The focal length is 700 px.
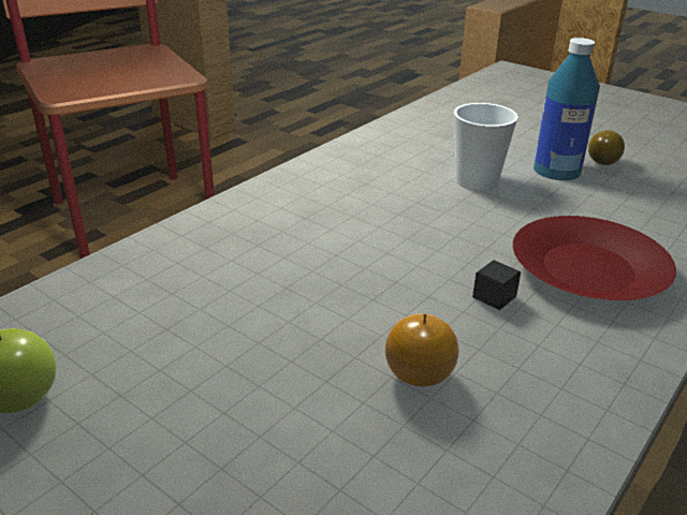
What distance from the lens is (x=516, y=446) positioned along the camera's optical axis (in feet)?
1.808

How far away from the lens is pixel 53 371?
57.3 cm

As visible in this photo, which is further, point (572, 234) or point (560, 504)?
point (572, 234)

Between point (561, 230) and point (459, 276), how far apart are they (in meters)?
0.154

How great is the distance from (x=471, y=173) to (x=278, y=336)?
38.5 cm

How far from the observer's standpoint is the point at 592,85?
89.0cm

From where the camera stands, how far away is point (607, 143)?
96.7 cm

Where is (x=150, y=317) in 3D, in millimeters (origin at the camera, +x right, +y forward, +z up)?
(-189, 686, -59)

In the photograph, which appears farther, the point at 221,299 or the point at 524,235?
the point at 524,235

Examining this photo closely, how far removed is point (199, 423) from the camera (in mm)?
569

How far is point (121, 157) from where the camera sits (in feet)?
8.400

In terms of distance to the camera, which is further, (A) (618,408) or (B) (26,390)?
(A) (618,408)

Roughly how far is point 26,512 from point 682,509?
1204 millimetres

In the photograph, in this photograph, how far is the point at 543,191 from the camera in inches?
36.48

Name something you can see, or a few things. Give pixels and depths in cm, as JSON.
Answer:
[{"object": "cup", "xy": [482, 144], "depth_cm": 87.9}, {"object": "plate", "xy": [594, 258], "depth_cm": 78.1}, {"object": "cube", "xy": [496, 284], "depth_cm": 69.0}, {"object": "bottle", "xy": [568, 115], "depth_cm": 90.5}]

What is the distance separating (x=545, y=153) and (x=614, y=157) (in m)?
0.107

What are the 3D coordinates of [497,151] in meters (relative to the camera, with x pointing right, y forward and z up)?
(0.197, 0.889, 0.135)

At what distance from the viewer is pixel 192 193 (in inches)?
91.61
